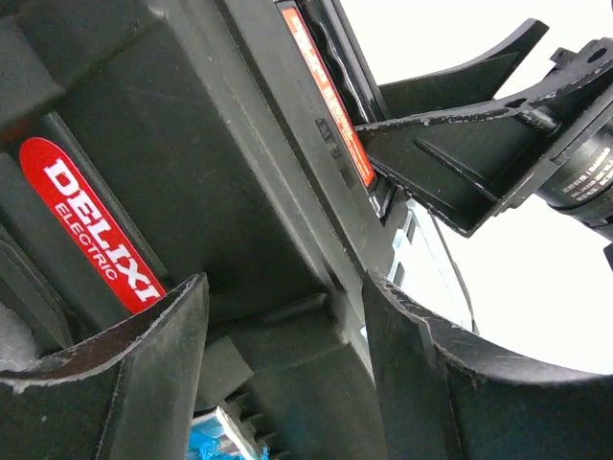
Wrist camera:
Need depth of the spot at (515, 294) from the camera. Relative to the camera, the spot at (515, 294) sits at a depth of 68.6 cm.
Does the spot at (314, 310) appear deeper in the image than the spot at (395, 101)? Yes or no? no
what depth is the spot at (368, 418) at Along the camera's viewing axis, the spot at (368, 418) is 16.9 cm out.
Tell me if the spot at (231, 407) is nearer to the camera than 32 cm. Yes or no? yes
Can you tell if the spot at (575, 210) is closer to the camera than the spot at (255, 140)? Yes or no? no
